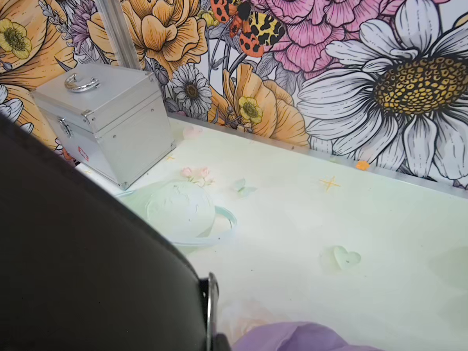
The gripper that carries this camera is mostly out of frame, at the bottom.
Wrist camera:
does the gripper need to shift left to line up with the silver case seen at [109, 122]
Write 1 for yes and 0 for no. 1
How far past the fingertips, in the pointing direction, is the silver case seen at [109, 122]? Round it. 40 centimetres
